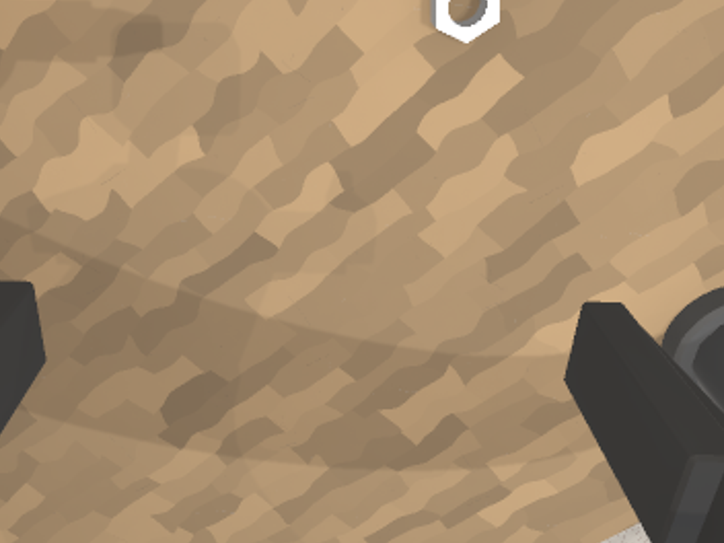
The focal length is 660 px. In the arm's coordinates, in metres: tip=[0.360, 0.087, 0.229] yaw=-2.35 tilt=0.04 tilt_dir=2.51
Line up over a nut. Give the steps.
Nut: at (482, 13)
Going straight down, the gripper lands at: (313, 19)
Error right in the image ≈ 0.088 m
Error up in the image ≈ 0.007 m
Image right, in the arm's axes = (cos(yaw), sin(yaw)) = (cos(-2.35), sin(-2.35)) = (-0.703, -0.711)
Image up, in the arm's axes = (-sin(yaw), cos(yaw)) = (0.711, -0.703)
Move = error right · image right + error up · image up = 0.088 · (-0.703, -0.711) + 0.007 · (0.711, -0.703) = (-0.057, -0.067) m
New position = tip + move = (0.360, 0.087) + (-0.057, -0.067) = (0.303, 0.020) m
Length of the move = √((-0.057)² + (-0.067)²) = 0.088 m
Lined up before the move (within 0.02 m)? 0.088 ≥ 0.02, so no
